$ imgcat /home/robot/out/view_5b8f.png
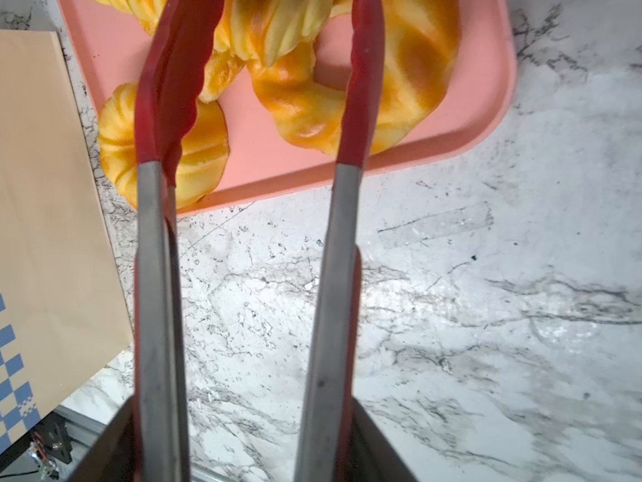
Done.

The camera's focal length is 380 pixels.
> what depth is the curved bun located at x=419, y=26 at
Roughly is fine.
17cm.
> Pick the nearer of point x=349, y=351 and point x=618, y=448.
Point x=349, y=351.
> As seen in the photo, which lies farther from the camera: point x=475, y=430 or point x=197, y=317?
Point x=197, y=317.
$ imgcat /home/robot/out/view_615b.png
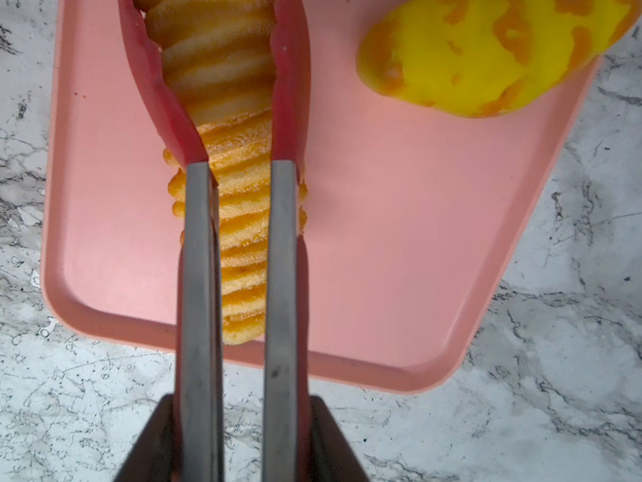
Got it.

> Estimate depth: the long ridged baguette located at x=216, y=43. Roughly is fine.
12cm.
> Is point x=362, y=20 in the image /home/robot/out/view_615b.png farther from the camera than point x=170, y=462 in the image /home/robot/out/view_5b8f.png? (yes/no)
Yes.
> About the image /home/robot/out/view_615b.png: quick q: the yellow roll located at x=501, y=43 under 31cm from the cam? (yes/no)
Yes.
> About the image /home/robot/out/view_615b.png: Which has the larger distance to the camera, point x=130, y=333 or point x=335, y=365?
Point x=335, y=365.
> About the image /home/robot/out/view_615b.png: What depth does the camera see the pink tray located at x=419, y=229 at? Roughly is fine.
25cm.
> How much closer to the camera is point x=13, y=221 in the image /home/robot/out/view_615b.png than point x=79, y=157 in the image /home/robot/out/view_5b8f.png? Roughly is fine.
11cm.
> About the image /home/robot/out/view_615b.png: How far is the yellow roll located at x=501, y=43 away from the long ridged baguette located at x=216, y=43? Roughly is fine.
13cm.
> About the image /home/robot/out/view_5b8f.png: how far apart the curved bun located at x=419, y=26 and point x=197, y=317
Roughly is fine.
26cm.
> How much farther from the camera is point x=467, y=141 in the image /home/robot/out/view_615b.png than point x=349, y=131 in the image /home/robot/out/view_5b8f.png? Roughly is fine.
13cm.
